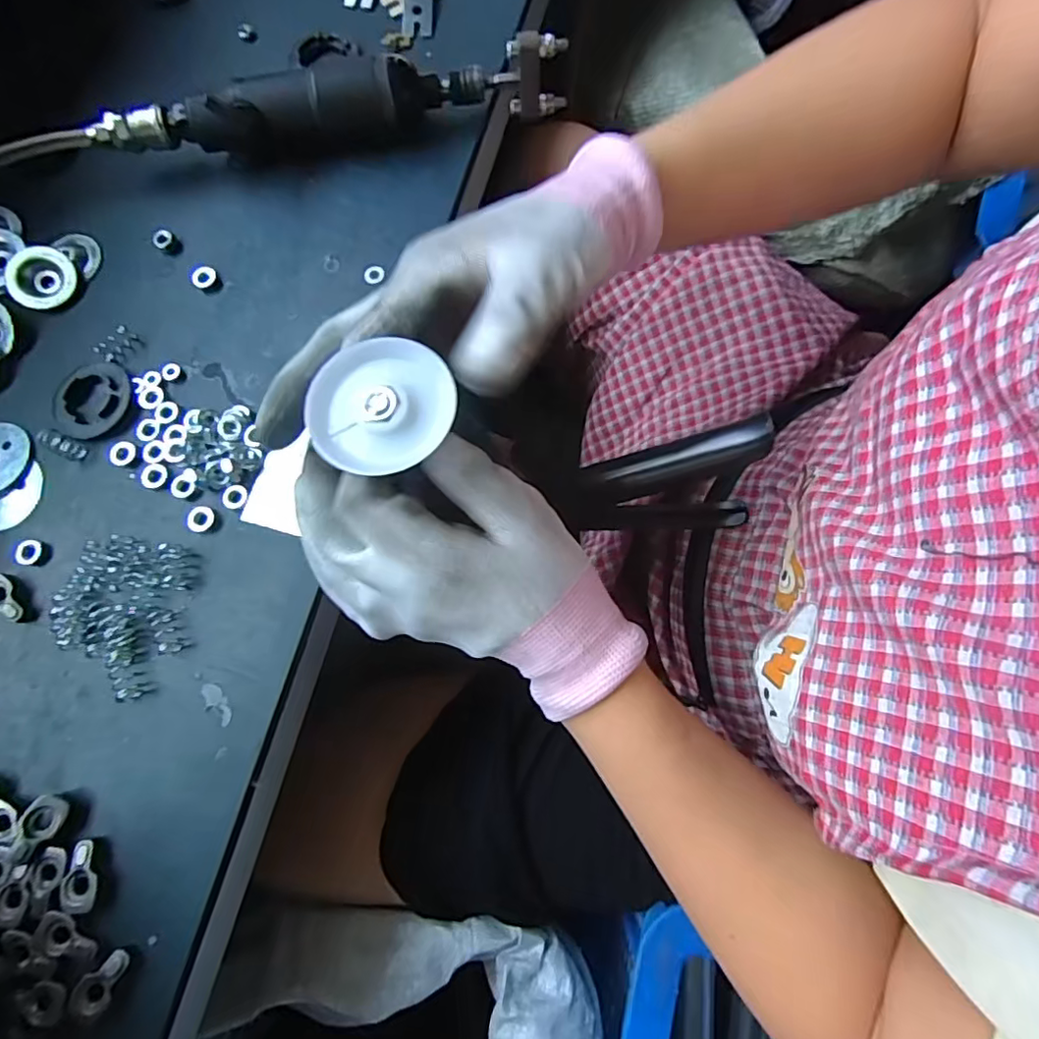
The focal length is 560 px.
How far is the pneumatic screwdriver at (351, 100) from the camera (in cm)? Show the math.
Opposite edges: (82, 134), (541, 75)
Actual size across the line of sight ≈ 28.4 cm
Size in pixels = √((541 - 82)² + (134 - 75)²) = 463 px
Depth = focal length × actual size / size in pixels = 560 × 28.4 / 463 = 34.3 cm
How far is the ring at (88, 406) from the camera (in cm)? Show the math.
Opposite edges: (54, 401), (132, 401)
Actual size across the line of sight ≈ 4.5 cm
Size in pixels = 132 - 54 = 78 px
Depth = focal length × actual size / size in pixels = 560 × 4.5 / 78 = 32.3 cm
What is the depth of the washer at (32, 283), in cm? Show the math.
Opposite edges: (3, 278), (79, 278)
Actual size across the line of sight ≈ 4.6 cm
Size in pixels = 79 - 3 = 76 px
Depth = focal length × actual size / size in pixels = 560 × 4.6 / 76 = 33.9 cm
